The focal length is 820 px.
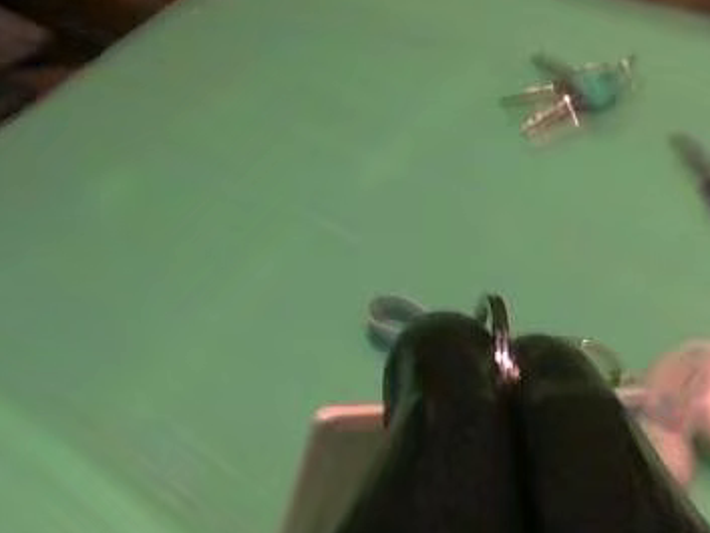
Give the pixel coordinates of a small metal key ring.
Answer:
(497, 324)

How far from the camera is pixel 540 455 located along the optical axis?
2.74 inches

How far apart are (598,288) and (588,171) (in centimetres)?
6.4

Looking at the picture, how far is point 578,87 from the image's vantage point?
14.58 inches

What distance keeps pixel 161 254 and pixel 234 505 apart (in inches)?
5.01

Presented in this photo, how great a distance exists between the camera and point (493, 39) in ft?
1.357

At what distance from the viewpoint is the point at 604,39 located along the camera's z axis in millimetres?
395

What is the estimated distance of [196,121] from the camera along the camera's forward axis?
16.48 inches

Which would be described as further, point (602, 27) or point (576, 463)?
point (602, 27)

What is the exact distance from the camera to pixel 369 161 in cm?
37.0

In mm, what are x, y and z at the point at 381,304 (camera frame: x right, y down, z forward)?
(10, 14, 308)

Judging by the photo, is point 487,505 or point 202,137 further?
point 202,137

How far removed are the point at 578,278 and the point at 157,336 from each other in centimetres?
16.2

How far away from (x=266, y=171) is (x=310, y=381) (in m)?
0.121

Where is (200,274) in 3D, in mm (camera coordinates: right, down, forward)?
(-62, 3, 343)

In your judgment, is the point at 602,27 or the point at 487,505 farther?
the point at 602,27

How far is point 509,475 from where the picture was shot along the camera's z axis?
68mm

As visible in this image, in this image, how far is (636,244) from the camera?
30.7 cm
